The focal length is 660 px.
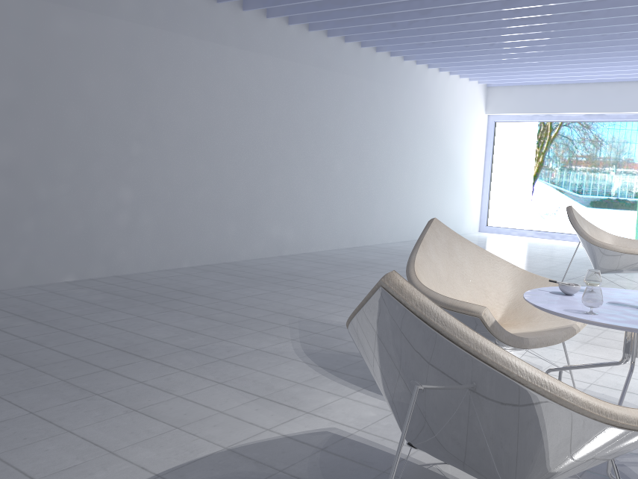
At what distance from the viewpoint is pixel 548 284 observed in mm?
3326

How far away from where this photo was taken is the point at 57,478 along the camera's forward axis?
1999mm

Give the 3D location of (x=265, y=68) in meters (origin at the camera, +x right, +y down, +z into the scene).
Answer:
(-0.55, -1.75, 6.75)

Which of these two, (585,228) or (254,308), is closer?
(254,308)

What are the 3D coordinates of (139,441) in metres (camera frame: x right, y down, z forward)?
(-0.63, 0.71, 2.30)

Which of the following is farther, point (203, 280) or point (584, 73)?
point (584, 73)

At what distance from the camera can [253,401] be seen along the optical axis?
2.76m

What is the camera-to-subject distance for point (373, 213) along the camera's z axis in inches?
344

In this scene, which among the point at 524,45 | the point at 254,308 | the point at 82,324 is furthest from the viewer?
the point at 524,45

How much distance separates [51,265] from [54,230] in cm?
27

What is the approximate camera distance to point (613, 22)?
6.41 metres

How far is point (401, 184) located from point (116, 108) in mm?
4806

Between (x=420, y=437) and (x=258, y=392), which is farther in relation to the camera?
(x=258, y=392)

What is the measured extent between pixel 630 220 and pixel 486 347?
11.4 meters

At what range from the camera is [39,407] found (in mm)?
2551

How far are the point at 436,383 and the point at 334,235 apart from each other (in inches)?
256

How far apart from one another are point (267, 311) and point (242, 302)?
32 cm

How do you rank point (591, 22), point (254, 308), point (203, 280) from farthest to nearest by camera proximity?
point (591, 22) > point (203, 280) > point (254, 308)

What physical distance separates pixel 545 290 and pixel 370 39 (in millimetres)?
5496

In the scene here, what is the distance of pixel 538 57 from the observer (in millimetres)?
8249

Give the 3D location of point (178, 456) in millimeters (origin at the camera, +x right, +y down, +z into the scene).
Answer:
(-471, 730, 2198)

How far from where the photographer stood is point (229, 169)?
649cm

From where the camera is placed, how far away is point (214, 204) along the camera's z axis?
6373mm
